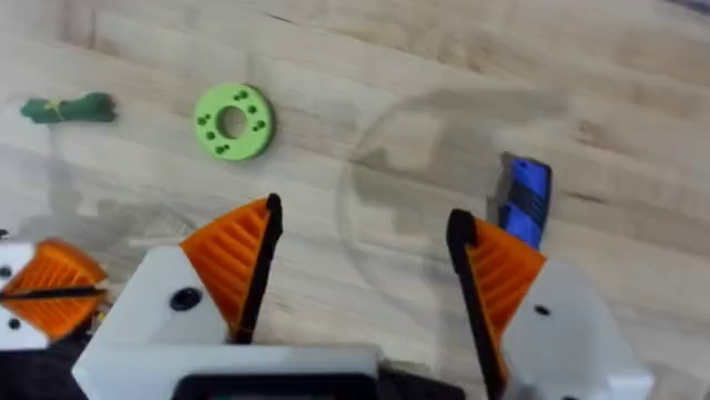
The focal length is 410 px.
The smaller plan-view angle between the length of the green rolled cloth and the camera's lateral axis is 2 degrees.
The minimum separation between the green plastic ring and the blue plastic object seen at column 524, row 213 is 26 cm.
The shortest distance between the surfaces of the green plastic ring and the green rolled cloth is 10 cm.
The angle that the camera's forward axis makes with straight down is 12 degrees.
